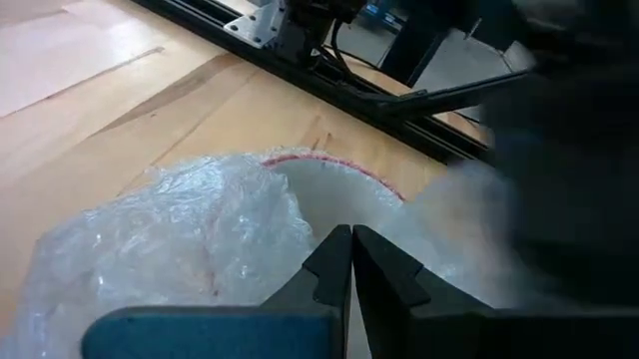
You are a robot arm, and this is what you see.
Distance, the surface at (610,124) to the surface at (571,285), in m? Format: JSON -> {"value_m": 0.041}
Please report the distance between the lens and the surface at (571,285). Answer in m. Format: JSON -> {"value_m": 0.083}
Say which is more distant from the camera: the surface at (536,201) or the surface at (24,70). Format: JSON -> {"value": "surface at (24,70)"}
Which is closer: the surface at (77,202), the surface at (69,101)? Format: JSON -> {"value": "surface at (77,202)"}
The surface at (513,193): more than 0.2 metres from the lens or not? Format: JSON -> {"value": false}
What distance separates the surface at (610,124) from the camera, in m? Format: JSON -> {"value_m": 0.074}
